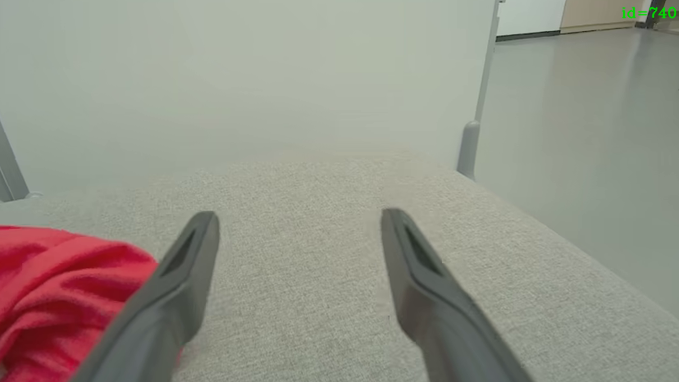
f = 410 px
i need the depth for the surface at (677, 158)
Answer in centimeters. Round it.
160 centimeters

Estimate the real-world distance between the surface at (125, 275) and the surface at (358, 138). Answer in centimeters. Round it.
73 centimeters

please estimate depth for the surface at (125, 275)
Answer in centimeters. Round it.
19 centimeters

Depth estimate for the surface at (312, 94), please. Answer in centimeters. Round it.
81 centimeters

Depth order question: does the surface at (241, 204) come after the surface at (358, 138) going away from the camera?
nope

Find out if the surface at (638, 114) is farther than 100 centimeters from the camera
yep

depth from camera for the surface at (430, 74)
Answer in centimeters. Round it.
89 centimeters

